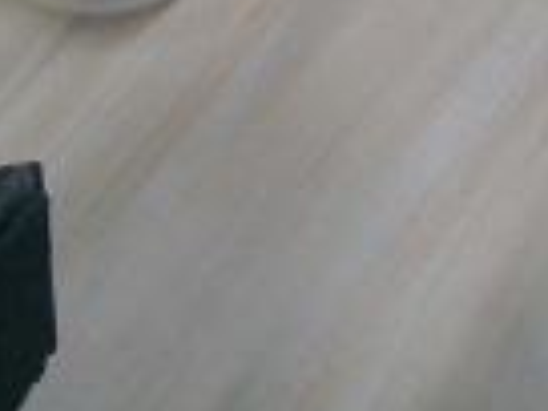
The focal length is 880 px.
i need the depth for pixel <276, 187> Roughly 6.2 inches.
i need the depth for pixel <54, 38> Roughly 6.8 inches.
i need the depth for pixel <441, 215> Roughly 6.1 inches.
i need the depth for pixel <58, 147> Roughly 6.3 inches.
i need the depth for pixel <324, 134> Roughly 6.4 inches.
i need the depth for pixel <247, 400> Roughly 5.5 inches.
